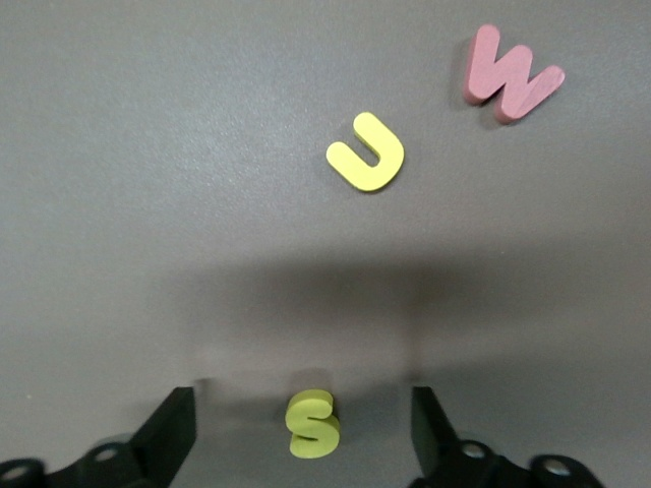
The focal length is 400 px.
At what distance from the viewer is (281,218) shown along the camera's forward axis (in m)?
0.151

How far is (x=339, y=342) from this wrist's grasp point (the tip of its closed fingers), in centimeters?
3.1

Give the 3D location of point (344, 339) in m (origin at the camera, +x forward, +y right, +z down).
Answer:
(0.155, 0.006, 0.036)

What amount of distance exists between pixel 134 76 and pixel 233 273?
0.269ft

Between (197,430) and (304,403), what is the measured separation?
0.046 m

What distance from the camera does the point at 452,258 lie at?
0.153 meters

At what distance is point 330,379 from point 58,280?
0.370 feet

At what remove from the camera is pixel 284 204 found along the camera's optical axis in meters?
0.150

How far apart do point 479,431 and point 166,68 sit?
0.187m

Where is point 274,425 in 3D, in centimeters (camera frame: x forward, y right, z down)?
(15.8, -2.2, 7.1)

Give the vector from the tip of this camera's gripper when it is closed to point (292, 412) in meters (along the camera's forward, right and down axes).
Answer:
(-0.013, -0.004, 0.001)

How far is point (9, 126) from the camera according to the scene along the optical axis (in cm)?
14.6

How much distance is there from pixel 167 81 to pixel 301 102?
50 mm

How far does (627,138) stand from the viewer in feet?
0.489

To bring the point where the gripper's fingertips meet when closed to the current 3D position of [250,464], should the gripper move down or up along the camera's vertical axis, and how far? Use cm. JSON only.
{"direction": "down", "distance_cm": 2.6}

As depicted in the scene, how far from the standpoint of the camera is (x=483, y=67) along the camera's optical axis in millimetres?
139

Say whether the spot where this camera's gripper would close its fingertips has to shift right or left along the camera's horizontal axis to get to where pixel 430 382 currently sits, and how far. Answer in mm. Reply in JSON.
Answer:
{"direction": "right", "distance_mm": 51}

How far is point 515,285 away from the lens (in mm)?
154

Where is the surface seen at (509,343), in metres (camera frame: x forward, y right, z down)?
(0.156, 0.072, 0.038)

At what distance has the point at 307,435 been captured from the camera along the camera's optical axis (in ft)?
0.497

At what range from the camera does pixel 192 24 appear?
14.4 cm

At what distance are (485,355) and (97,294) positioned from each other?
15.5cm
